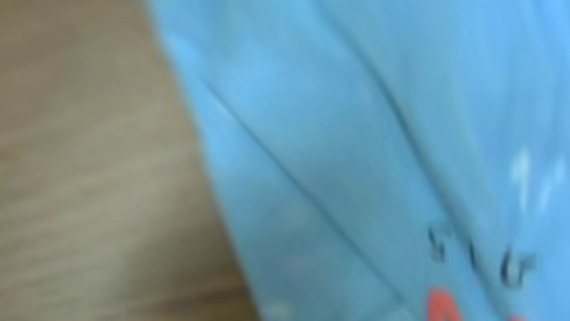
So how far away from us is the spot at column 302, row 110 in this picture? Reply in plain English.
The spot at column 302, row 110 is at a depth of 25 cm.
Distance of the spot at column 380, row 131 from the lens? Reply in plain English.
From where the picture was taken, the spot at column 380, row 131 is about 25 cm away.
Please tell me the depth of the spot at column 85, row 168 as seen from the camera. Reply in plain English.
The image puts the spot at column 85, row 168 at a depth of 24 cm.
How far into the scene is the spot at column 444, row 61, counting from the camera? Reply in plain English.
The spot at column 444, row 61 appears at a camera distance of 25 cm.
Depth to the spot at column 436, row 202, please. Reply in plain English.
Relative to the camera, the spot at column 436, row 202 sits at a depth of 25 cm.
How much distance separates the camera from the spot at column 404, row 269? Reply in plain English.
The z-distance from the camera to the spot at column 404, row 269 is 26 cm.
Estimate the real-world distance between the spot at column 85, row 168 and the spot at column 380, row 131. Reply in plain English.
Taking depth into account, the spot at column 85, row 168 and the spot at column 380, row 131 are 12 cm apart.
